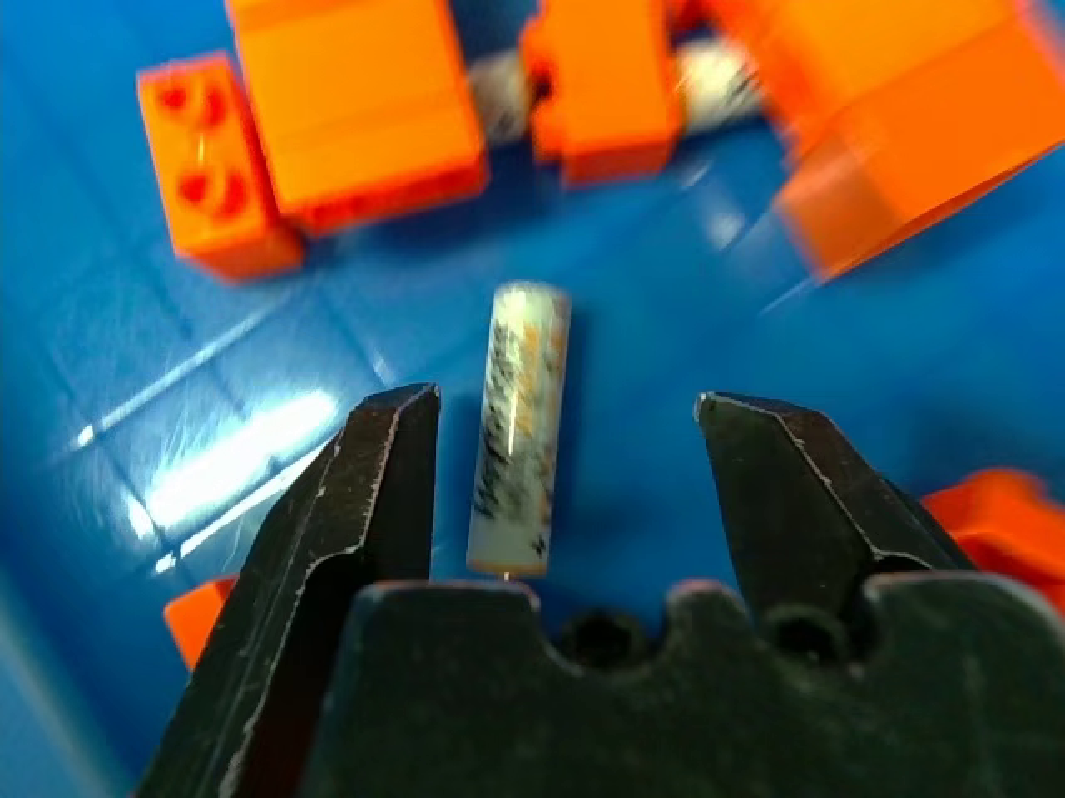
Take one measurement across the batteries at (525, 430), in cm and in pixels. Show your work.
True span ~ 1.3 cm
Opposite edges: (482, 427), (558, 434)
Span in pixels = sqrt((558 - 482)**2 + (434 - 427)**2) = 76 px
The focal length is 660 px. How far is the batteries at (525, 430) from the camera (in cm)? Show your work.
Distance from the camera = focal length * true span / span in pixels = 660 * 1.3 / 76 = 11.3 cm
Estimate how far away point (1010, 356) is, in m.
0.115
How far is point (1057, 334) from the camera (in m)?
0.116
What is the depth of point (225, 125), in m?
0.102
